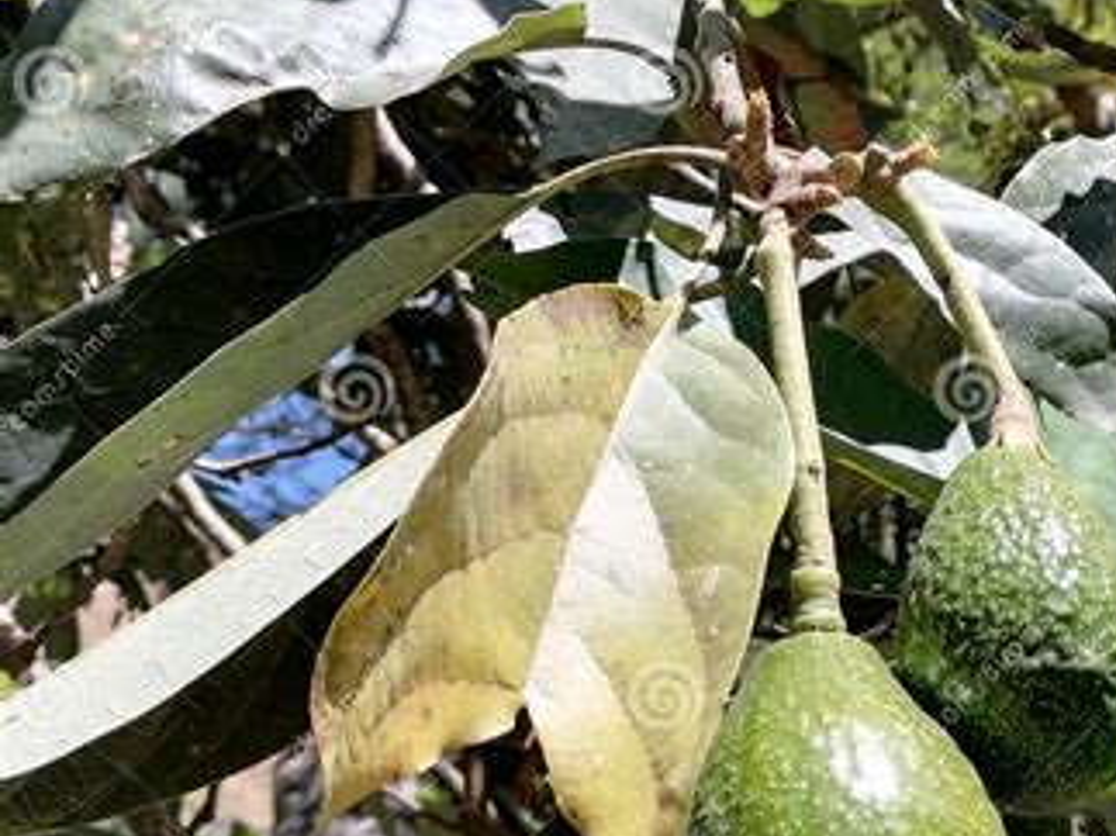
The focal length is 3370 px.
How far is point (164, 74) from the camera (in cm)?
77.6
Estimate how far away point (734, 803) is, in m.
0.67
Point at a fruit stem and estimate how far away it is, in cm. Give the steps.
Location: (803, 433)
Endpoints: (772, 209), (824, 630)
Size in the image = sqrt((824 - 772)^2 + (630 - 209)^2) = 424 px
Actual size: about 8.9 cm
Distance = focal length * actual size / size in the image = 3370 * 8.9 / 424 = 70.7 cm
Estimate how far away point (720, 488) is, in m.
0.68
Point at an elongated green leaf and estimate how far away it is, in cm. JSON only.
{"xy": [571, 582], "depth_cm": 65.4}
